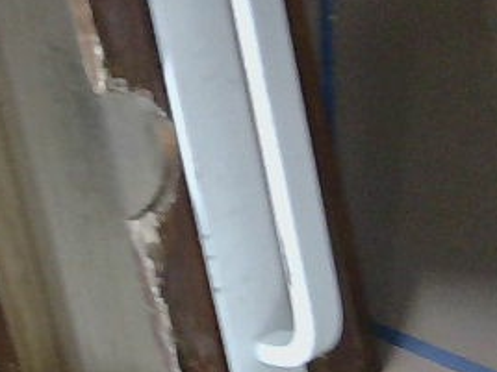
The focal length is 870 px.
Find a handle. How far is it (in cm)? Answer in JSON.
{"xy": [254, 141], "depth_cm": 26.0}
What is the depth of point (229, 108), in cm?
25.6
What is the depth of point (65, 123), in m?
0.397
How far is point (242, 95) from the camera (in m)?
0.258
